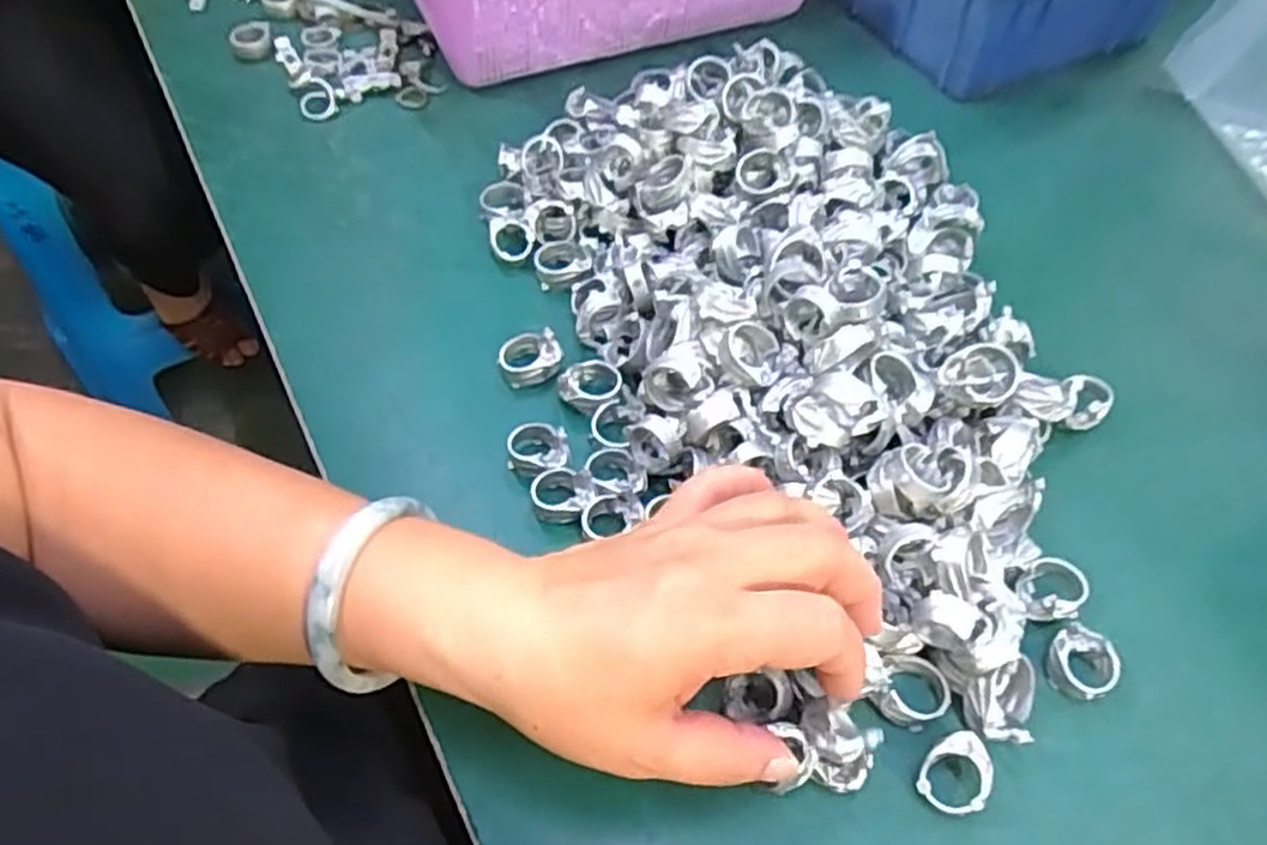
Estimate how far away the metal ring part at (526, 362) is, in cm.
39.9
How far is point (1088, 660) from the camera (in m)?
0.311
